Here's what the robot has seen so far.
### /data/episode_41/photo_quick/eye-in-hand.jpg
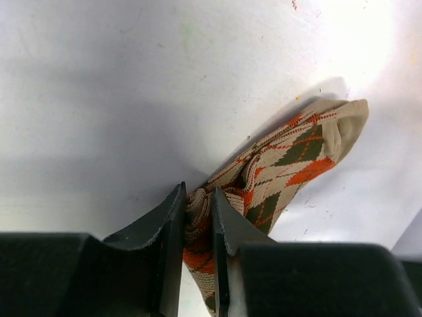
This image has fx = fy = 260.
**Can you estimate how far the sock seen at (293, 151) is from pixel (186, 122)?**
8.3 cm.

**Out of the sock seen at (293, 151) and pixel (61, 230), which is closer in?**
Pixel (61, 230).

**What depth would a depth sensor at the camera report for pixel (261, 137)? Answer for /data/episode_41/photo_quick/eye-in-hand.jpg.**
16.9 cm.

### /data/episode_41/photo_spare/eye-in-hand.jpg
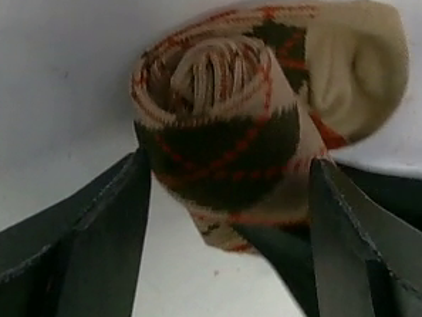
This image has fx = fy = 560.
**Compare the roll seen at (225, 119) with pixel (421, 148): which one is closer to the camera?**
The roll seen at (225, 119).

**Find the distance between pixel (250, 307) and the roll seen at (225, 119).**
15.6 cm.

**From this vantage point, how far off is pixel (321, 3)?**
17.5 cm.

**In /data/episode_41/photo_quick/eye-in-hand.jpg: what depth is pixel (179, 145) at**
13.8 cm.

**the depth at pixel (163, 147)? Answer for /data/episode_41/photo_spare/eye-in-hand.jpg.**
14.9 cm.

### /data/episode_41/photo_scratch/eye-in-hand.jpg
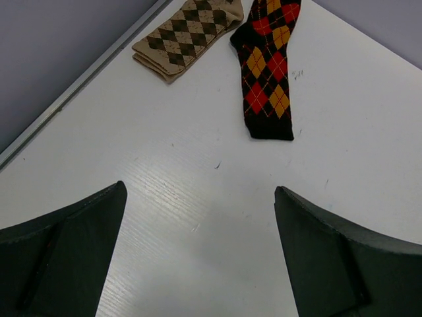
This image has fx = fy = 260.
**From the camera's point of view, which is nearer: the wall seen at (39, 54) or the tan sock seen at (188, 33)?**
The wall.

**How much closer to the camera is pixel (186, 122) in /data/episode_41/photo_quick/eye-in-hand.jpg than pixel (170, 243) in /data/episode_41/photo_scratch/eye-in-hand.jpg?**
19.1 cm.

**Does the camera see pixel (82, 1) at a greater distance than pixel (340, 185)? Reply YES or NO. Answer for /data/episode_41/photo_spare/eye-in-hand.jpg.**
YES.

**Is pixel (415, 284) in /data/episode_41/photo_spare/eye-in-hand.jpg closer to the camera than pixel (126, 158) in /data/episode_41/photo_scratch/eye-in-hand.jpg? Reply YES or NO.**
YES.

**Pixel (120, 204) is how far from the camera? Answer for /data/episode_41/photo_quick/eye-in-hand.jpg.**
13.5 cm.

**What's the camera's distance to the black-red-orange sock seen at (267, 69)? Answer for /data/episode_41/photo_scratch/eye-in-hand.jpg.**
41.3 cm.

